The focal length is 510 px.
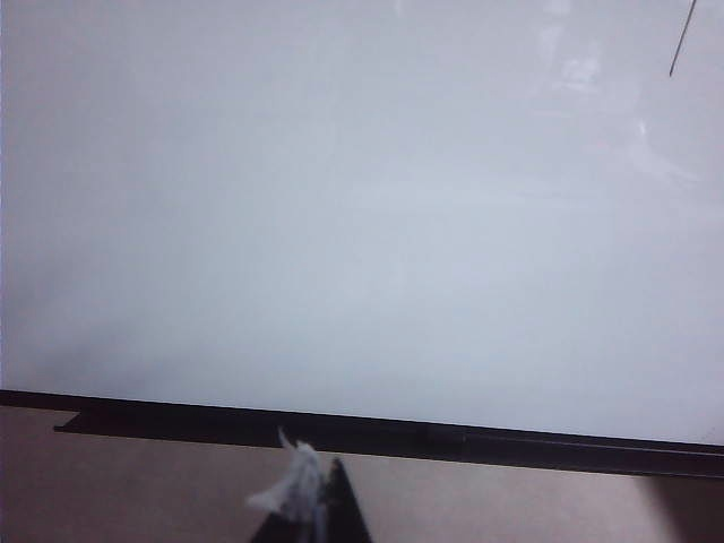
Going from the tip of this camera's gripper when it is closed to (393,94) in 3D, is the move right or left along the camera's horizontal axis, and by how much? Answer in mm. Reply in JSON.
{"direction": "right", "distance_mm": 23}

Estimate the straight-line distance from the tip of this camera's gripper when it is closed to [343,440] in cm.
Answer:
35.3

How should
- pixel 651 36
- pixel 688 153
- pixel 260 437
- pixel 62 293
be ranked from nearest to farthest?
1. pixel 651 36
2. pixel 688 153
3. pixel 62 293
4. pixel 260 437

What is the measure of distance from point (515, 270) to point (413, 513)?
195 mm

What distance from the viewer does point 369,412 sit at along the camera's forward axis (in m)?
0.435

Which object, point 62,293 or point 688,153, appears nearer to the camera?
point 688,153

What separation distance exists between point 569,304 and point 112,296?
34.4cm

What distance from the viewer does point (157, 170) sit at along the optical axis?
0.344 m

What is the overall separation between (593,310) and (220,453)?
32.1 cm

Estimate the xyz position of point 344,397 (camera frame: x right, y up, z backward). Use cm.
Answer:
(-2.3, -10.5, -43.0)

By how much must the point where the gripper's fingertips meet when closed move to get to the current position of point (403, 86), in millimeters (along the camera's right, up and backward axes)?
(29, 154, -226)

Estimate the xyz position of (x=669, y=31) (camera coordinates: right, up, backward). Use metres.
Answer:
(0.178, 0.144, -0.307)

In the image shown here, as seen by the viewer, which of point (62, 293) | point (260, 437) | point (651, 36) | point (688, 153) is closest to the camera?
point (651, 36)

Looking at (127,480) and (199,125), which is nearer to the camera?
(199,125)

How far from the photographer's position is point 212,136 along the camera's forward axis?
1.096 ft

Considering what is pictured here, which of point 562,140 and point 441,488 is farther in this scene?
point 441,488

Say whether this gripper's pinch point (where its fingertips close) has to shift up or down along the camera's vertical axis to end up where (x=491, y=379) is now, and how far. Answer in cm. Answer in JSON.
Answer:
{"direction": "down", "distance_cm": 4.9}

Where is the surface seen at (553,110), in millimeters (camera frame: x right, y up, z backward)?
(115, 103, -327)

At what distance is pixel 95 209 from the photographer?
357mm

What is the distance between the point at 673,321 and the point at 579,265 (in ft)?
0.303

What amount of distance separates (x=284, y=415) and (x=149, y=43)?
0.296m

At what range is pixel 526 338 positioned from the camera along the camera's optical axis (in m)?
0.403

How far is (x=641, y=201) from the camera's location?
35.4 cm

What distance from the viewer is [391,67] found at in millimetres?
316

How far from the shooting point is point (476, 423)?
0.438 metres

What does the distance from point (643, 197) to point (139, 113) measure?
1.106ft

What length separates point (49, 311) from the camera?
393mm
